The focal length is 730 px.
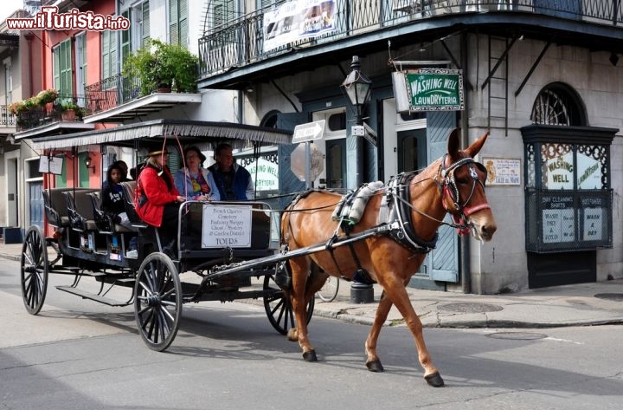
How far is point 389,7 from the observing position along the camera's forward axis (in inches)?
504

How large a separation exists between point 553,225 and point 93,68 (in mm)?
17429

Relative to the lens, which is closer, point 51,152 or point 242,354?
point 242,354

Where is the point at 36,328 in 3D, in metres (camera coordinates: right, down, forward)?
(-3.38, 1.51, 8.95)

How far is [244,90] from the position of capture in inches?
673

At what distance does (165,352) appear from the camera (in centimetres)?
741

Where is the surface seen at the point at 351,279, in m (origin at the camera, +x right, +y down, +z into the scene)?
(0.39, 0.72, 7.05)

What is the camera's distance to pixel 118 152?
12188mm

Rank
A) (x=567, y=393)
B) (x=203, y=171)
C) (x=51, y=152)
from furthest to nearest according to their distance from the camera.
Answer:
(x=51, y=152) > (x=203, y=171) > (x=567, y=393)

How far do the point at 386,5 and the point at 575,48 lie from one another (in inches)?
144

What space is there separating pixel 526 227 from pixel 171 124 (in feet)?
23.4

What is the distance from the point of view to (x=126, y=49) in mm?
22391

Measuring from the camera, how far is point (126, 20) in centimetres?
2181

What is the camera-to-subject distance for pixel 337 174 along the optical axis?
49.5ft

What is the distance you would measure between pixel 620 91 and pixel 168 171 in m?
9.88

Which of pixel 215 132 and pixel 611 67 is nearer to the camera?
pixel 215 132

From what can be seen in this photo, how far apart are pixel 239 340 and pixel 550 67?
8.08 metres

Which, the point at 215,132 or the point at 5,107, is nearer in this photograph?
the point at 215,132

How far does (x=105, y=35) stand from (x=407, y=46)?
14077 millimetres

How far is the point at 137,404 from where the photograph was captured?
5.52 meters

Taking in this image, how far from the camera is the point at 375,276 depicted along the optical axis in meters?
6.63

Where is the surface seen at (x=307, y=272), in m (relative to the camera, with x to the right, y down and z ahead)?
(-0.04, 0.69, 7.41)

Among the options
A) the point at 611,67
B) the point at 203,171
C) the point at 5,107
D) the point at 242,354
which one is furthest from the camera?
the point at 5,107
